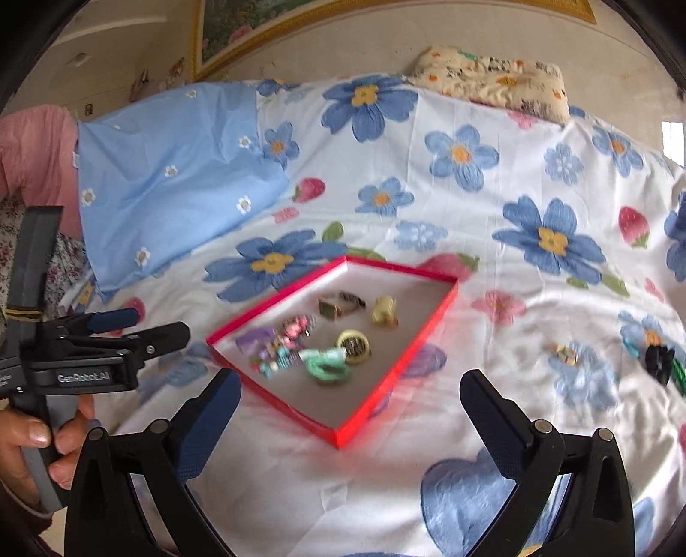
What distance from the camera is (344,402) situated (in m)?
0.224

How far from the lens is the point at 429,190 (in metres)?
0.581

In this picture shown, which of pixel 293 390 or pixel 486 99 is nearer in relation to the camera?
pixel 293 390

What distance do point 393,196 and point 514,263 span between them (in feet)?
1.108

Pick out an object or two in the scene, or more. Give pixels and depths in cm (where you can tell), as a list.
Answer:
- small ring (567, 354)
- tray (386, 381): 21.3 cm

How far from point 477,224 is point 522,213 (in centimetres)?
12.5

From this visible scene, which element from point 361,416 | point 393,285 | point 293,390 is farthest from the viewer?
point 393,285

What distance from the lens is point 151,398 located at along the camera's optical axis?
205mm

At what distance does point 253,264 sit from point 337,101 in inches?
20.05

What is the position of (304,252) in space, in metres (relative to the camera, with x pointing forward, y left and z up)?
(0.521, 0.087, 0.082)

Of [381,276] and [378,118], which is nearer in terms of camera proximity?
[381,276]

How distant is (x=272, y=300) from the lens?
361 mm

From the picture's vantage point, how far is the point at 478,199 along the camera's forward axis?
0.534 meters

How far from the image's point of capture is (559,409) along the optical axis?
0.169 m

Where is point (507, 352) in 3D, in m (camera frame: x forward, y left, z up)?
(0.250, -0.178, -0.066)

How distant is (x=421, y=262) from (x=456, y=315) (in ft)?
0.564

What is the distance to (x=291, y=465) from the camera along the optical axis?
6.15 inches

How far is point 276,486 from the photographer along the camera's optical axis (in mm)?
140
